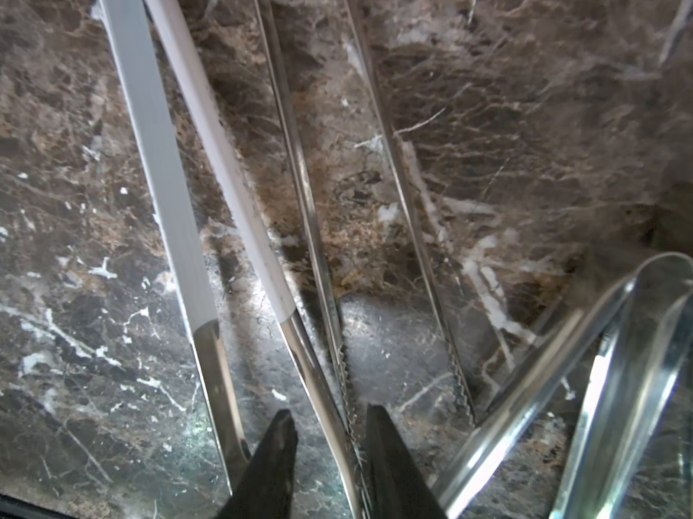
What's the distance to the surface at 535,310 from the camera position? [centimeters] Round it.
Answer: 13 cm.
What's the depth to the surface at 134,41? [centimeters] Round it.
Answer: 10 cm.
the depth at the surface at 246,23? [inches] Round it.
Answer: 4 in.
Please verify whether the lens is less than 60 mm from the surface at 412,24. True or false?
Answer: False.
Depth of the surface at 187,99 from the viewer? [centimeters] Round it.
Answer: 9 cm.
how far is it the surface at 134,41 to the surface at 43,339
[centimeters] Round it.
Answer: 16 cm.
